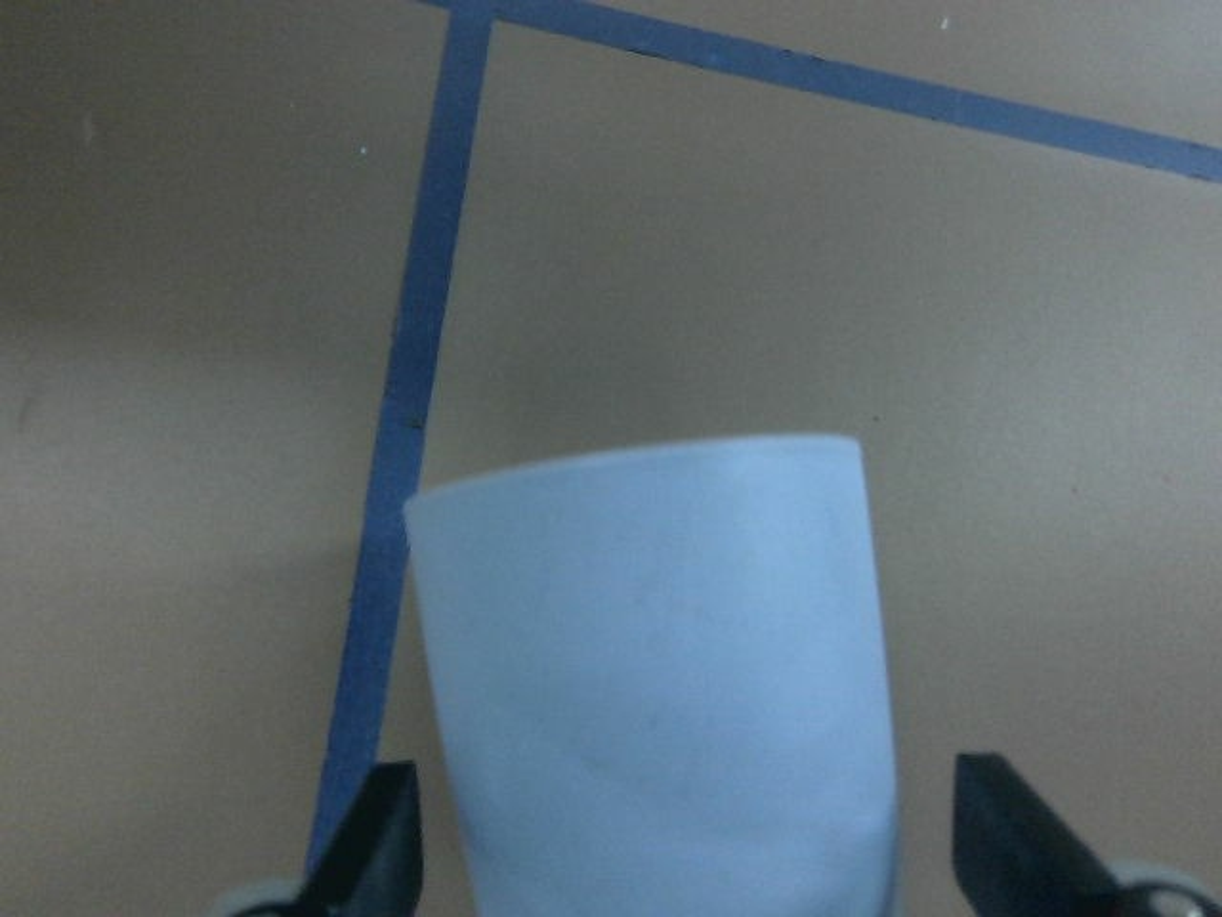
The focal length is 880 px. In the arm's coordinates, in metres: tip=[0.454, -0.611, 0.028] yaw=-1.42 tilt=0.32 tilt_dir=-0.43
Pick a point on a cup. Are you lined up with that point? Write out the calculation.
Cup: pixel (652, 619)
Where the gripper would land: (682, 784)
Gap right in the picture: about -0.014 m
Gap up in the picture: about 0.029 m
Picture right, in the arm's axes = (cos(yaw), sin(yaw)) = (cos(-1.42), sin(-1.42)) = (0.150, -0.989)
Picture up, in the arm's axes = (-sin(yaw), cos(yaw)) = (0.989, 0.150)
Move = gap right * picture right + gap up * picture up = -0.014 * (0.150, -0.989) + 0.029 * (0.989, 0.150) = (0.027, 0.018) m
Goal = tip + move = (0.454, -0.611) + (0.027, 0.018) = (0.481, -0.593) m
Length of the move = sqrt(0.027^2 + 0.018^2) = 0.032 m
Lined up (within 0.02 m)? 0.032 >= 0.02, so no
